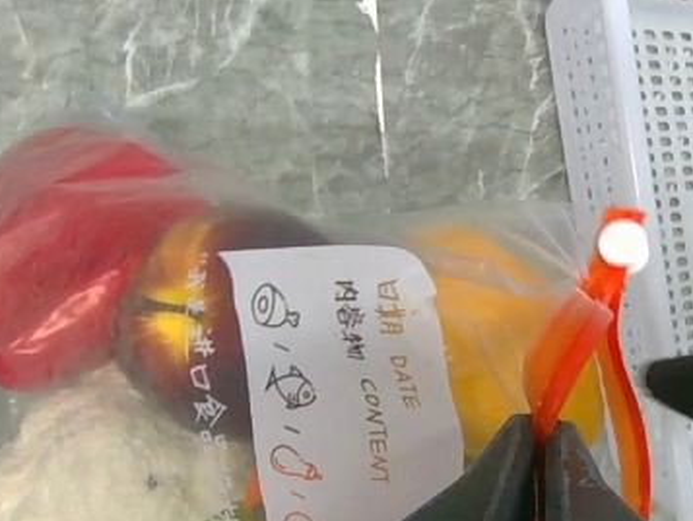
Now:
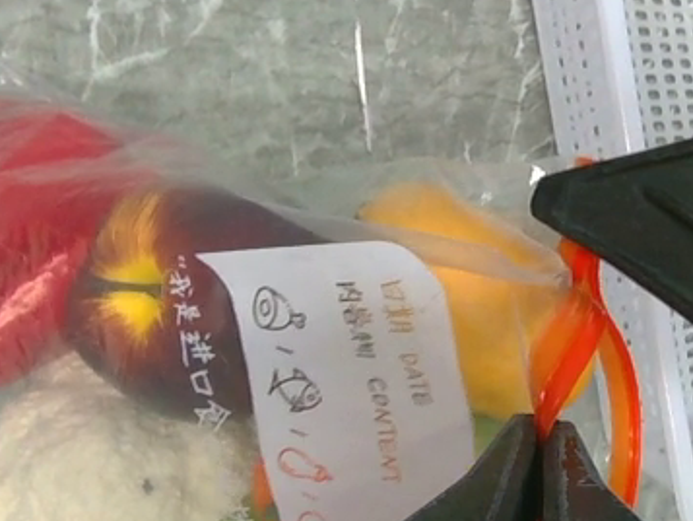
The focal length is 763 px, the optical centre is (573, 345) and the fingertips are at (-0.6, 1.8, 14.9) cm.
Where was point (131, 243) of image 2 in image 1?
[182, 263]
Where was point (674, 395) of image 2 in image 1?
[677, 421]
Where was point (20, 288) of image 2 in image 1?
[70, 298]
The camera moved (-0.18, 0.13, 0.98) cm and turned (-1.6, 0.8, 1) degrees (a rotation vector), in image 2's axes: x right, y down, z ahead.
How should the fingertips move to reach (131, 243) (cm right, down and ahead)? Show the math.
Match in image 1: (182, 263)
Lens distortion: too large to triangulate
Estimated depth ~ 22.9 cm
Right of the camera ~ -13.5 cm
Down from the camera ~ -3.1 cm
From the fingertips = (right, down, depth) - fingertips = (-13.5, -3.1, 22.9) - (-0.6, 1.8, 14.9) = (-12.9, -4.9, 8.0) cm
If I closed now, would that point be between the fingertips? no
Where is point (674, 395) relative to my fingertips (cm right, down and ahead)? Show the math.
Match in image 1: (677, 421)
Lens distortion: small
Corrected for the turn = (677, 421) rotated by (1.6, -0.8, -1) degrees = (667, 398)
Parallax in x = 667 - 674 = -7 px, too small to triangulate
Estimated depth ~ 33.5 cm
Right of the camera = (x - centre x) * depth / focal length = (674 - 573) * 33.5 / 763 = 4.4 cm
Down from the camera = (y - centre y) * depth / focal length = (395 - 345) * 33.5 / 763 = 2.2 cm
From the fingertips = (right, down, depth) - fingertips = (4.4, 2.2, 33.5) - (-0.6, 1.8, 14.9) = (5.0, 0.4, 18.6) cm
If I closed now, would that point be between the fingertips? no
